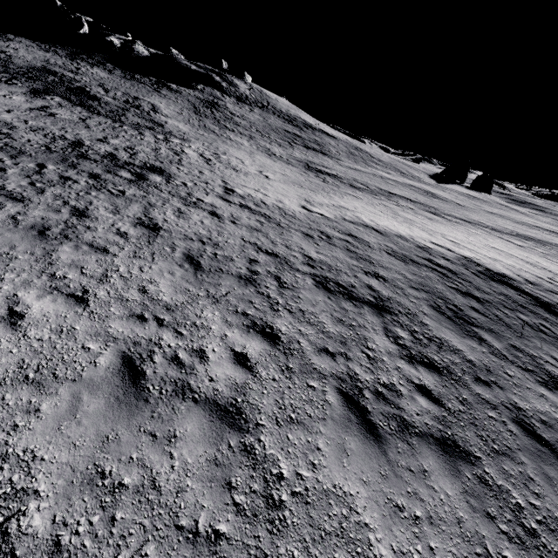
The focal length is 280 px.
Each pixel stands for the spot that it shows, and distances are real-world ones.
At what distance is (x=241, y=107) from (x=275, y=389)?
6048 centimetres

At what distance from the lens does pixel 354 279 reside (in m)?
9.81

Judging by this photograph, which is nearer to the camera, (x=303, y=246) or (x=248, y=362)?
(x=248, y=362)

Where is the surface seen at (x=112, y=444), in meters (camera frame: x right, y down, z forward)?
(-2.26, 2.24, 3.78)

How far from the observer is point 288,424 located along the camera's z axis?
15.3 ft

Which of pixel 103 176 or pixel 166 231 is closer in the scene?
pixel 166 231

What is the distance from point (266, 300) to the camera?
7.48m

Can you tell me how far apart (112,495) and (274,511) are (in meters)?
2.01

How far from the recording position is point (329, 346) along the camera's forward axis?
258 inches

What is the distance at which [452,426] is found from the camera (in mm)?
5551

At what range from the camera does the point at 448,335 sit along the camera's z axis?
835 centimetres

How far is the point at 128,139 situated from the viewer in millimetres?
21016

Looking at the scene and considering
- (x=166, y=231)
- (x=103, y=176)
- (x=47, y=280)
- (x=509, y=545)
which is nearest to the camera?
(x=509, y=545)

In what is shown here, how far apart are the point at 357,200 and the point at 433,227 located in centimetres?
625

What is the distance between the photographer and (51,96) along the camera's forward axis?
2661 cm

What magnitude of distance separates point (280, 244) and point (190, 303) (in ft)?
16.7

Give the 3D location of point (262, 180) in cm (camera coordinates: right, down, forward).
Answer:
(-122, -748, 2109)

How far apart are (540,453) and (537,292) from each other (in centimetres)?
1101

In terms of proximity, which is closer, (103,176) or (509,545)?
(509,545)

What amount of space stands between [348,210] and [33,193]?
16332 millimetres

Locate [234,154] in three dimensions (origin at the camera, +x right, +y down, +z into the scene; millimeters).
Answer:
(-4271, -12051, 27062)

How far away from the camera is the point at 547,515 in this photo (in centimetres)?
462

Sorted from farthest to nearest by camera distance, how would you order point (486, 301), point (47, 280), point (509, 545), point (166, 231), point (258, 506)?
point (486, 301), point (166, 231), point (47, 280), point (509, 545), point (258, 506)
